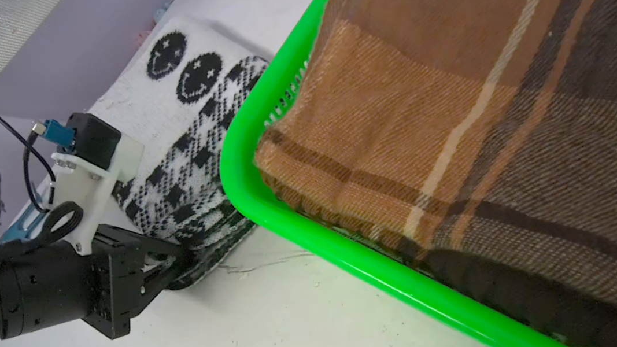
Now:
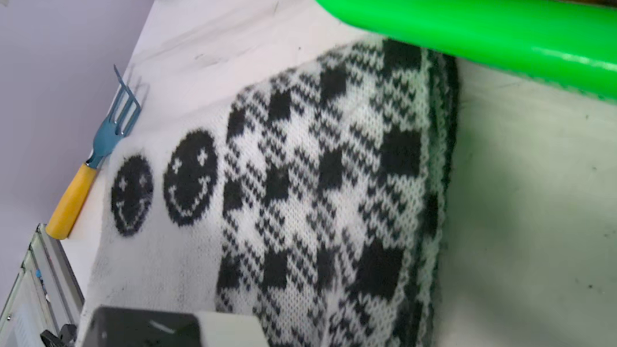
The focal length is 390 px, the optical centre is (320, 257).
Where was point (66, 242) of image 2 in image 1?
out of view
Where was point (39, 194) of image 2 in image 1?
out of view
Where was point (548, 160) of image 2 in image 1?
[355, 291]
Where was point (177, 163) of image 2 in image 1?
moved
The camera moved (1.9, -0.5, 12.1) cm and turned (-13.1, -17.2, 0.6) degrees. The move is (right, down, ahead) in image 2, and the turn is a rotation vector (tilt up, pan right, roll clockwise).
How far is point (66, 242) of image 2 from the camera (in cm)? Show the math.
In image 1: out of view, so can't triangulate
Depth by eye ≈ 50.8 cm
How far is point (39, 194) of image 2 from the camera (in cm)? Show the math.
In image 1: out of view, so can't triangulate
Depth by eye ≈ 55.4 cm
